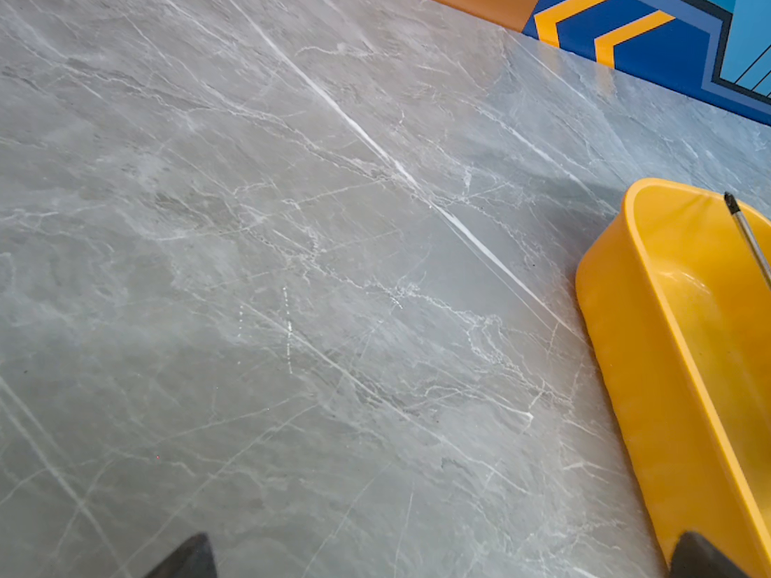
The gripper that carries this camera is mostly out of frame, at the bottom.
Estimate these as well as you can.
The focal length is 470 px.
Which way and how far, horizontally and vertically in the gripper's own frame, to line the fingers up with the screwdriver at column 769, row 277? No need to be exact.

right 21 cm and down 4 cm

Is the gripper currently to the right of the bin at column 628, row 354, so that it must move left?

no

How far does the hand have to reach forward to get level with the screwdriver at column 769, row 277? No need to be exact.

roughly 21 cm

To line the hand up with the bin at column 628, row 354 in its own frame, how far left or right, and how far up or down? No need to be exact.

right 10 cm and down 5 cm

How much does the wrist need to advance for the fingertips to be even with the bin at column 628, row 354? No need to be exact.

roughly 15 cm

